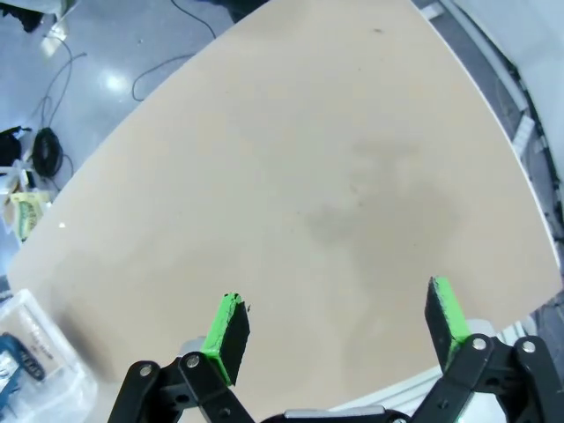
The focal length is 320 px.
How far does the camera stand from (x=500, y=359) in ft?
0.264

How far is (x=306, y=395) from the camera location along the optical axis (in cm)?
44.4

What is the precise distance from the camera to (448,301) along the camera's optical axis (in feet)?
0.360

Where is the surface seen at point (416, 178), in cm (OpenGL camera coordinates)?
(18.7, 5.8, -40.2)

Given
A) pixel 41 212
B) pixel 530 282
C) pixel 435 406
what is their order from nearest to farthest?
pixel 435 406 < pixel 530 282 < pixel 41 212

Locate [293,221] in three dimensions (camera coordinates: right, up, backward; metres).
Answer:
(0.023, 0.000, -0.446)

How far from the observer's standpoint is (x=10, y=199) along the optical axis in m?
1.436

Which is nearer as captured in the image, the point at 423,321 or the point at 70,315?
the point at 423,321

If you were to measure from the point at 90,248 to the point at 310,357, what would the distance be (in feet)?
1.501

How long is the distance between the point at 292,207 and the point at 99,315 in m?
0.443

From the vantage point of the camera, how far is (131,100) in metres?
1.640

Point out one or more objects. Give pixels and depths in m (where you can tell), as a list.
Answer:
- bare brown table (308, 176): 0.440 m
- clear plastic bin (35, 353)

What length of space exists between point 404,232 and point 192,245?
0.315 meters

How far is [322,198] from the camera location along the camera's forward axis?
17.14 inches

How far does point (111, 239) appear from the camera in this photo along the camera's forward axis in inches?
21.32

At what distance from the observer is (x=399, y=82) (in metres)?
0.405

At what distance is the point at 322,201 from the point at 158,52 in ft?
5.487

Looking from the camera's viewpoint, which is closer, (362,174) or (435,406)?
(435,406)
